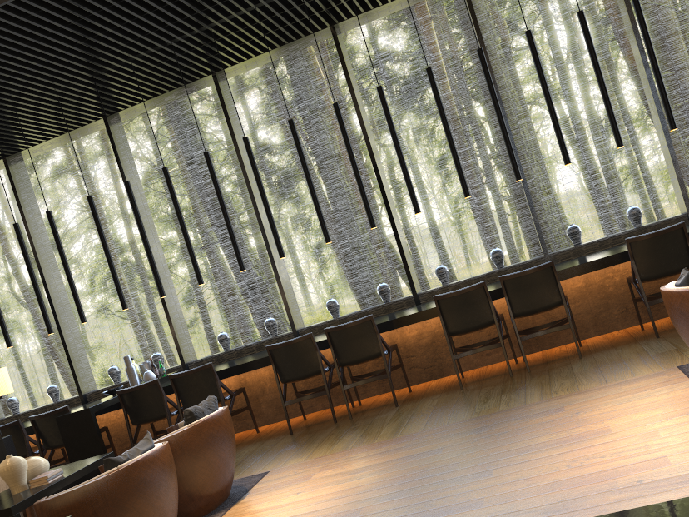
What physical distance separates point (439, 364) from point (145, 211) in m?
4.36

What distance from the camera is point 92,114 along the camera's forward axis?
8.88 m

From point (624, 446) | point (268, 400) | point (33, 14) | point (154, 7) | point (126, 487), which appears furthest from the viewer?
point (268, 400)

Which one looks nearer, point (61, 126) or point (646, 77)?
point (646, 77)

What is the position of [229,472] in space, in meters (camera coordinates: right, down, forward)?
(-0.76, 1.40, 4.78)

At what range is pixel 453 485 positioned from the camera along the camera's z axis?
3.70 meters

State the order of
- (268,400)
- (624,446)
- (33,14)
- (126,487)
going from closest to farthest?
1. (624,446)
2. (126,487)
3. (33,14)
4. (268,400)

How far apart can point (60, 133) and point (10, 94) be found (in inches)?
68.9

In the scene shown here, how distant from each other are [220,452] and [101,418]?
3.78 meters

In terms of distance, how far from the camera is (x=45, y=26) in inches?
249

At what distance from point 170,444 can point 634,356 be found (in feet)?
11.0

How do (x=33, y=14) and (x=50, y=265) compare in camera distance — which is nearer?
(x=33, y=14)

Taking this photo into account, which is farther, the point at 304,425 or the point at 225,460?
the point at 304,425

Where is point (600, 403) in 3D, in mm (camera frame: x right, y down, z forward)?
(1547, 875, 4380)

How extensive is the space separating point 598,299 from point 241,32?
190 inches

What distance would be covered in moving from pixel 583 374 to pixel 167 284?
215 inches

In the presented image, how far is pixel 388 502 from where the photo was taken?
148 inches

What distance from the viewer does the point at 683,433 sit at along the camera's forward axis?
11.2 feet

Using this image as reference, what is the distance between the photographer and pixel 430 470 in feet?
13.4

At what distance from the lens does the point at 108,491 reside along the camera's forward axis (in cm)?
370

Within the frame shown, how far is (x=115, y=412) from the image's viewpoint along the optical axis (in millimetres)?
7912

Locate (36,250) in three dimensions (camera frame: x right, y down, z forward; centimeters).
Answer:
(-390, -10, 944)

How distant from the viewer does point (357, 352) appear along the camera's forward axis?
21.2 ft
